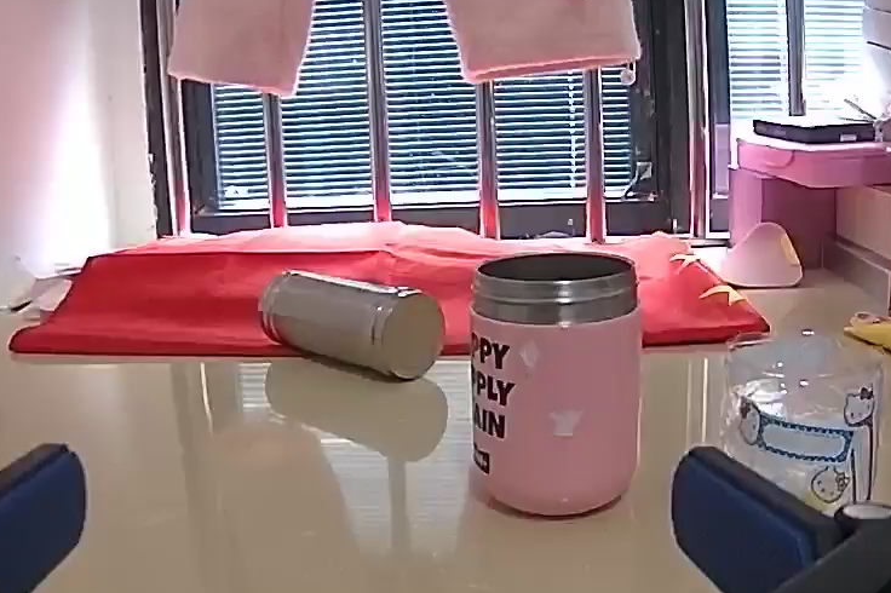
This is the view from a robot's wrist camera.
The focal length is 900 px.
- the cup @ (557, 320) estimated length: 12.9 cm.
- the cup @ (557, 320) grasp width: 7.9 cm.
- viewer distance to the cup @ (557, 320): 39.2 cm.
